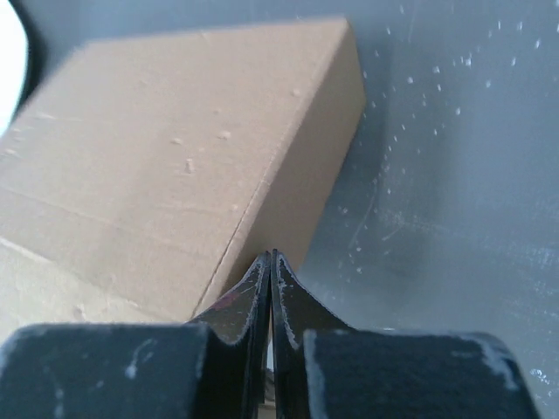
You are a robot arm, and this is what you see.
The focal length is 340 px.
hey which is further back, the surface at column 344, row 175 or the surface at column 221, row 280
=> surface at column 344, row 175
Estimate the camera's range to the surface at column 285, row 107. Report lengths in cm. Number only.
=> 16.3
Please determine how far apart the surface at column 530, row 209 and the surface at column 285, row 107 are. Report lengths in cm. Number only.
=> 14.6
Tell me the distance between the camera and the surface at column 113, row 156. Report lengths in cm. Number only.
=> 19.0
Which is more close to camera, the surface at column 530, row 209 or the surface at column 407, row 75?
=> surface at column 530, row 209
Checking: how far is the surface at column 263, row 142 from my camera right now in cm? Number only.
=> 15.7
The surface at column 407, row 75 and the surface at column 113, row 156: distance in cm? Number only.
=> 18.7
